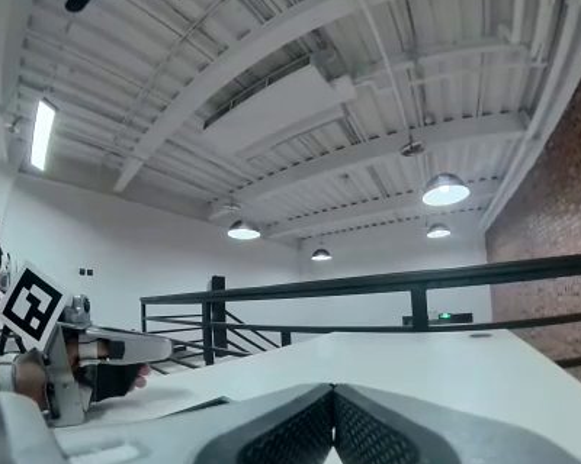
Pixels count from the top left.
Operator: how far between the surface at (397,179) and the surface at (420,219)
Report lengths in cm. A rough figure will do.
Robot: Measured point to point, the surface at (397,179) and the surface at (420,219) are 189 centimetres apart.
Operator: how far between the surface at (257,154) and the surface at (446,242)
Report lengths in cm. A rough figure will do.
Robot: Measured point to point, the surface at (257,154) and the surface at (446,242) are 473 centimetres apart.
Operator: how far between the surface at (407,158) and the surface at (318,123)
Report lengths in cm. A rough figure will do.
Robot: Measured point to point, the surface at (407,158) and the surface at (318,123) are 186 centimetres apart.
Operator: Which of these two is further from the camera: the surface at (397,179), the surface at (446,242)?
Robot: Of the surface at (397,179) and the surface at (446,242), the more distant from the viewpoint is the surface at (446,242).
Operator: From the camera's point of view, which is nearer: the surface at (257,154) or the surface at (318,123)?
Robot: Between the surface at (318,123) and the surface at (257,154), the nearer to the camera turns out to be the surface at (318,123).
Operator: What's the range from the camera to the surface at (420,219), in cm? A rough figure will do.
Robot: The z-distance from the camera to the surface at (420,219) is 503 centimetres.
